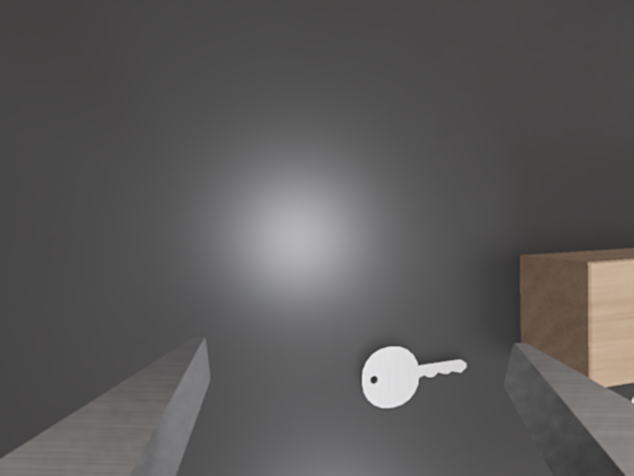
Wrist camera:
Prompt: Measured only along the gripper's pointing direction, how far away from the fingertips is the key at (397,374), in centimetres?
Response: 5.2 cm

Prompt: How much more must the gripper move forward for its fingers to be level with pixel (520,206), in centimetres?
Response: 9.8 cm

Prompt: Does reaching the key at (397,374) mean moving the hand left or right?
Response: right

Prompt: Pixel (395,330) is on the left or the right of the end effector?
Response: right

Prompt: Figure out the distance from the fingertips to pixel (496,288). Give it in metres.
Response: 0.113 m

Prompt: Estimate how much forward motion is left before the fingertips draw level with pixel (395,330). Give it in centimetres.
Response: 6.2 cm

